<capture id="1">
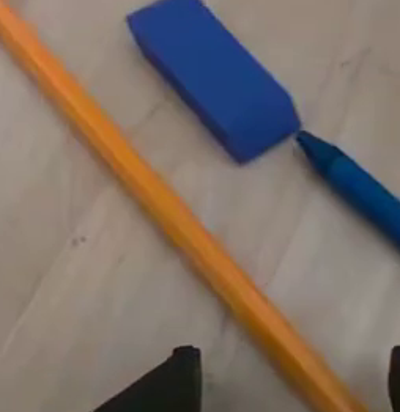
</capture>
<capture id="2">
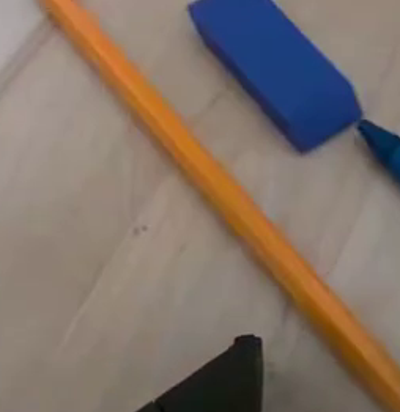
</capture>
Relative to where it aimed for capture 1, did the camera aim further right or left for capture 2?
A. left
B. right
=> A
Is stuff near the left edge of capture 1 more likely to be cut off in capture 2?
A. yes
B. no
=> B
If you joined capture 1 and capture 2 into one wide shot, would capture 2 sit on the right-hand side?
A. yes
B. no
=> B
